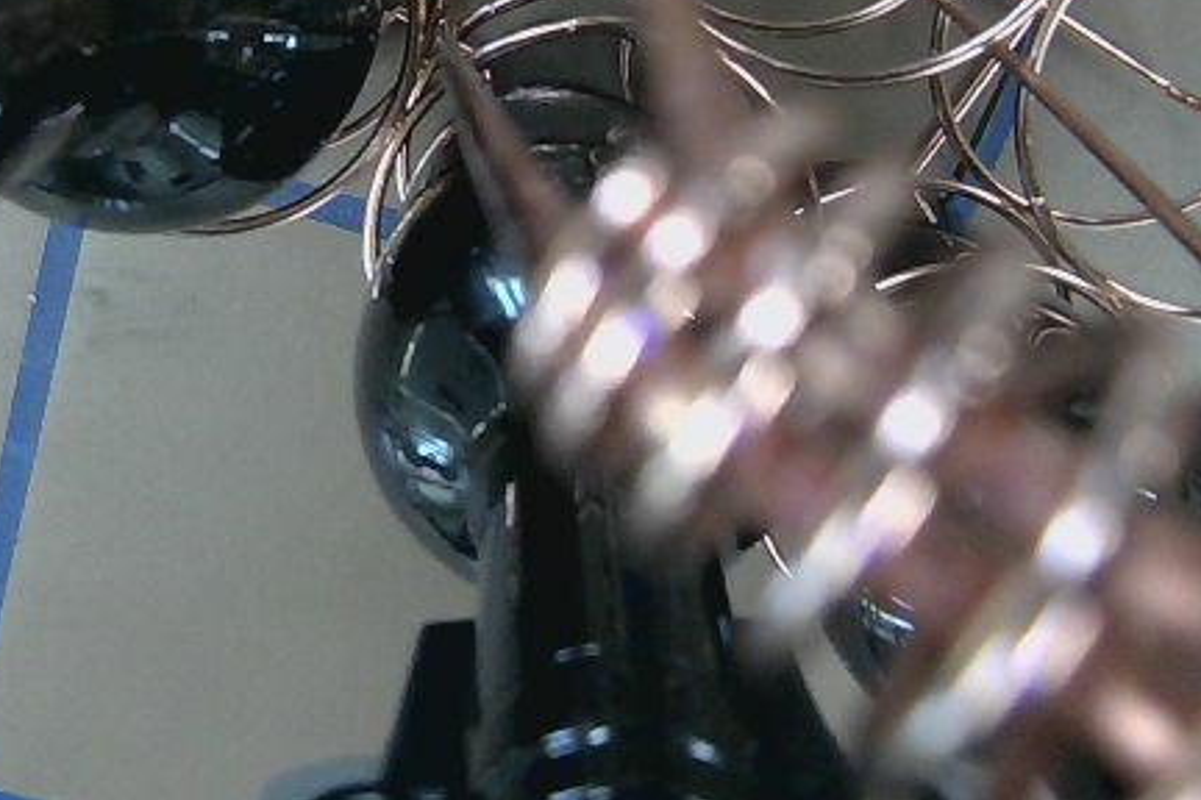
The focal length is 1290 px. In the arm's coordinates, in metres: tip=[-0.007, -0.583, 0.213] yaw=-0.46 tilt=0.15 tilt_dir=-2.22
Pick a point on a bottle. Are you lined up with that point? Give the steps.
Bottle: pixel (107, 9)
Where the gripper would land: (561, 236)
Error right in the image ≈ -0.063 m
Error up in the image ≈ 0.082 m
Image right, in the arm's axes = (cos(yaw), sin(yaw)) = (cos(-0.46), sin(-0.46)) = (0.896, -0.444)
Image up, in the arm's axes = (-sin(yaw), cos(yaw)) = (0.444, 0.896)
Move = error right × image right + error up × image up = -0.063 × (0.896, -0.444) + 0.082 × (0.444, 0.896) = (-0.020, 0.101) m
Goal = tip + move = (-0.007, -0.583) + (-0.020, 0.101) = (-0.027, -0.482) m
Distance to move = √((-0.020)² + 0.101²) = 0.103 m
Lined up (within 0.02 m)? 0.103 ≥ 0.02, so no
